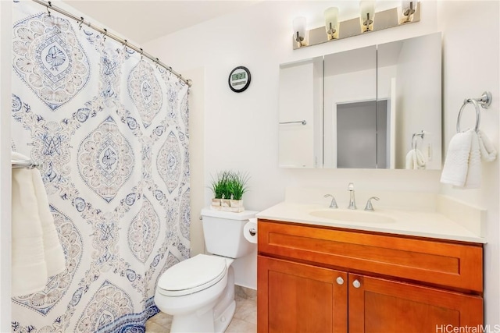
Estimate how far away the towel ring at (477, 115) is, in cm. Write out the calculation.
Edges: (473, 98), (457, 132)
Physical size ≈ 13.9 cm
Apparent size = √((473 − 457)² + (132 − 98)²) = 38 px
Focal length ≈ 230 px
Depth = focal length × physical size / apparent size = 230 × 13.9 / 38 = 84.1 cm
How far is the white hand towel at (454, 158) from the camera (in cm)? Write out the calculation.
Edges: (468, 130), (457, 187)
Physical size ≈ 21.9 cm
Apparent size = √((468 − 457)² + (187 − 130)²) = 58 px
Depth = focal length × physical size / apparent size = 230 × 21.9 / 58 = 86.8 cm
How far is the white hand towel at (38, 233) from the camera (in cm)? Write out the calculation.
Edges: (21, 153), (20, 297)
Physical size ≈ 36.7 cm
Apparent size = √((21 − 20)² + (297 − 153)²) = 144 px
Depth = focal length × physical size / apparent size = 230 × 36.7 / 144 = 58.6 cm
